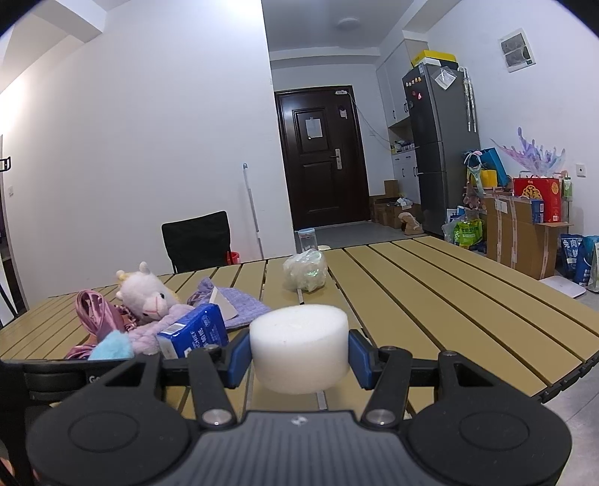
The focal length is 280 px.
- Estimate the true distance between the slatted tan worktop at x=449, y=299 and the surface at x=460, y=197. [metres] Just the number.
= 2.51
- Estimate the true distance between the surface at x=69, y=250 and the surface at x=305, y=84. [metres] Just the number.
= 3.79
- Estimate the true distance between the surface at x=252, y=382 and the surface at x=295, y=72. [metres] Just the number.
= 4.51
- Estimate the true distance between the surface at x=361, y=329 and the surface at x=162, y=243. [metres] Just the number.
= 1.85
